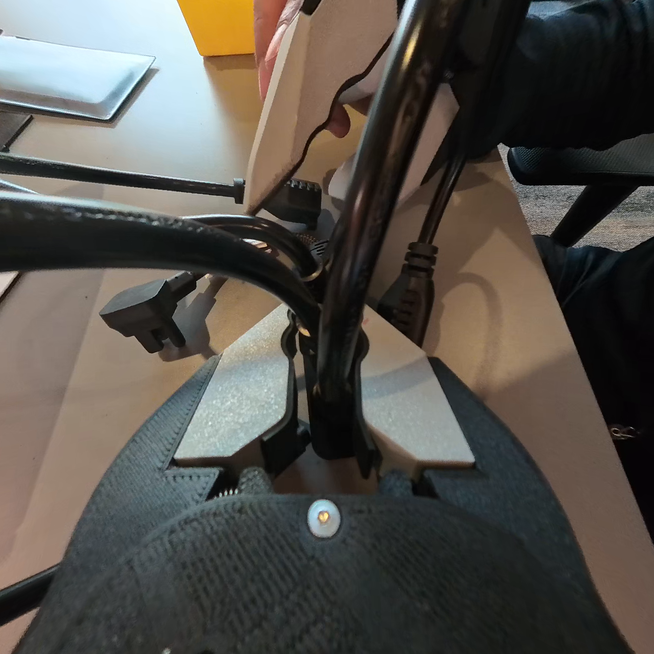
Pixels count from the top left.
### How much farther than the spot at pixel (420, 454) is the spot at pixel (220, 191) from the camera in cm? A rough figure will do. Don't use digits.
Fifteen centimetres.

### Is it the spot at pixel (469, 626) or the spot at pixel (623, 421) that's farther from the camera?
The spot at pixel (623, 421).

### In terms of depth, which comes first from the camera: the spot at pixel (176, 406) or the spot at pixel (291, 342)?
The spot at pixel (176, 406).

